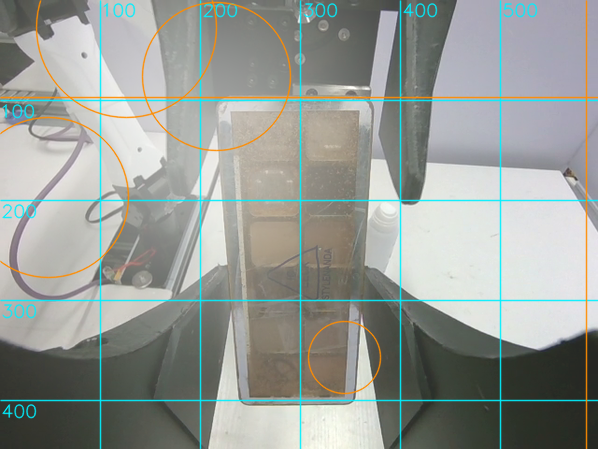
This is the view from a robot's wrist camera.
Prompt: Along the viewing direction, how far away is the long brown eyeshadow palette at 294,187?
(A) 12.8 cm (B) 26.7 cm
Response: (A) 12.8 cm

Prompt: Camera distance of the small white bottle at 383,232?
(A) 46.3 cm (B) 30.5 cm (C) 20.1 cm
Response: (A) 46.3 cm

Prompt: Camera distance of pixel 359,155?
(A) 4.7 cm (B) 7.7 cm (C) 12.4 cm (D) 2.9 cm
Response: (C) 12.4 cm

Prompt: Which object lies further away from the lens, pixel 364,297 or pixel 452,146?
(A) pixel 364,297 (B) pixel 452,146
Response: (B) pixel 452,146

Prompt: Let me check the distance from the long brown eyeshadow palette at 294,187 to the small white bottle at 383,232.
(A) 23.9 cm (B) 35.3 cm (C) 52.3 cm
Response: (B) 35.3 cm

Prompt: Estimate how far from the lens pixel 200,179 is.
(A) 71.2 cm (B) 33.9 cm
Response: (A) 71.2 cm

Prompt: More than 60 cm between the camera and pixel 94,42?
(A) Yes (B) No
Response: (B) No

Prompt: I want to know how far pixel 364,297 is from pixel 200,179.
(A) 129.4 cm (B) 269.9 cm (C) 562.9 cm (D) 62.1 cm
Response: (D) 62.1 cm

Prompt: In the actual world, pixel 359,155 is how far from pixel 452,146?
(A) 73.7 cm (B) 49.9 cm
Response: (A) 73.7 cm

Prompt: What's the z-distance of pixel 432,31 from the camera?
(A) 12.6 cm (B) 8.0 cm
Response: (A) 12.6 cm

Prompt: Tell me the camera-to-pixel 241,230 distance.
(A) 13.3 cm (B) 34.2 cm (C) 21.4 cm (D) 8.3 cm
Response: (A) 13.3 cm

